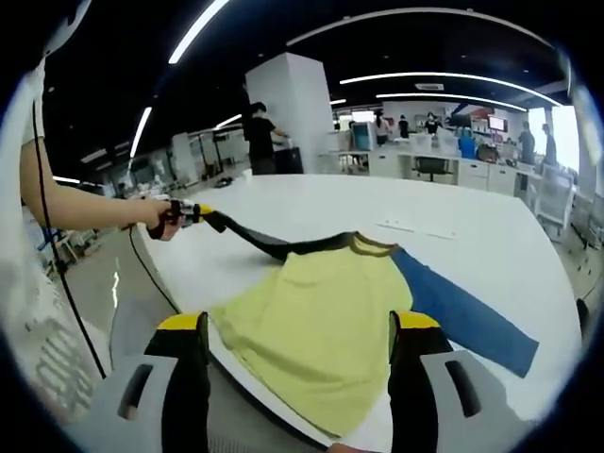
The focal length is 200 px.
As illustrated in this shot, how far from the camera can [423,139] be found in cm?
184.6

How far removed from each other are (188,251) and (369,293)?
62.9cm

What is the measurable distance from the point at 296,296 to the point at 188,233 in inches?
26.75

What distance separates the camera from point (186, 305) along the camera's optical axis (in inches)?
16.03

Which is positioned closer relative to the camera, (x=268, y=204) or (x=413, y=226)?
(x=413, y=226)

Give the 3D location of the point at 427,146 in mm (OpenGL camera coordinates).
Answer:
(1525, 947, -1860)

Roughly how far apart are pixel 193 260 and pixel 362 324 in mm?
552

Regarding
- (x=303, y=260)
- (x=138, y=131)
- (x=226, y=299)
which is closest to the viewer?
(x=226, y=299)

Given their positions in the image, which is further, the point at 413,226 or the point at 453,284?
the point at 413,226

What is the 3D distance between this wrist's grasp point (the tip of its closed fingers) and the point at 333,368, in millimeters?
192

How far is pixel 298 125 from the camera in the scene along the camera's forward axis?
2771 millimetres

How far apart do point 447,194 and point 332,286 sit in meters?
0.764

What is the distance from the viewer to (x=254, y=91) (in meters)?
2.927

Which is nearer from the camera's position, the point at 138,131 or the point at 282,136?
the point at 282,136

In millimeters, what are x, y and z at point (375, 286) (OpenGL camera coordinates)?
(158, -122, -375)

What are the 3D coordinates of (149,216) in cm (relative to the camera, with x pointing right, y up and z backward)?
(-32.3, 2.3, -34.9)

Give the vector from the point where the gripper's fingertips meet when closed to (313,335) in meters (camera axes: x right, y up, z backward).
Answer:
(0.016, -0.127, -0.172)

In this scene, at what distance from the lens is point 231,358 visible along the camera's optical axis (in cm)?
27.6

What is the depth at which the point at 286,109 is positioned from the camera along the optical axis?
2.767 meters

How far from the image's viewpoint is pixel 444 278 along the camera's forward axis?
33.9 cm

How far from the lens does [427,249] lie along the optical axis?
17.61 inches

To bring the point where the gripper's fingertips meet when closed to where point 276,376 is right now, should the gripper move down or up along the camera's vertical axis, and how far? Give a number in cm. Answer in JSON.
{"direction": "down", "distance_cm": 16.7}

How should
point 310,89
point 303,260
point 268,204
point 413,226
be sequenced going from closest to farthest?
1. point 303,260
2. point 413,226
3. point 268,204
4. point 310,89

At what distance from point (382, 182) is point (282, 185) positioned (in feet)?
2.070

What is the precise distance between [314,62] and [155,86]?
2.934 m

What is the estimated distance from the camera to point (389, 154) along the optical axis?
2.139 meters

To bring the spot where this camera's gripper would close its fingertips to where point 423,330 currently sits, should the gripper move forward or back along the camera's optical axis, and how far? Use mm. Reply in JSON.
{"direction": "back", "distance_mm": 40}
